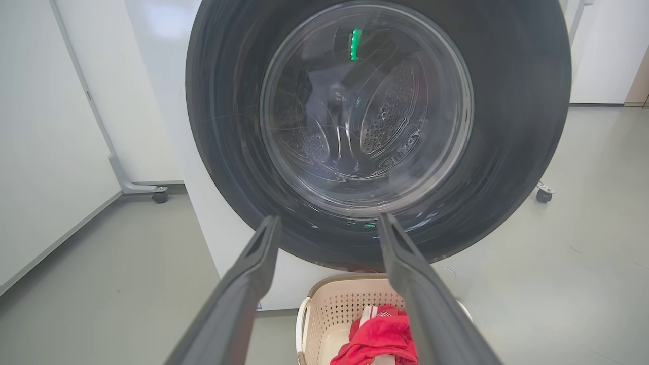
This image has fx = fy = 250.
Along the camera's viewing axis, the spot at (495, 150) is 33 centimetres out.
The distance between the lens and the spot at (239, 34) is 30 centimetres.
From the camera, the spot at (172, 207) is more distant than the spot at (466, 92) by 68 centimetres.
Of the two, the spot at (287, 352) and the spot at (237, 166), the farther is the spot at (287, 352).
Looking through the camera, the spot at (506, 294) is about 61 centimetres away.
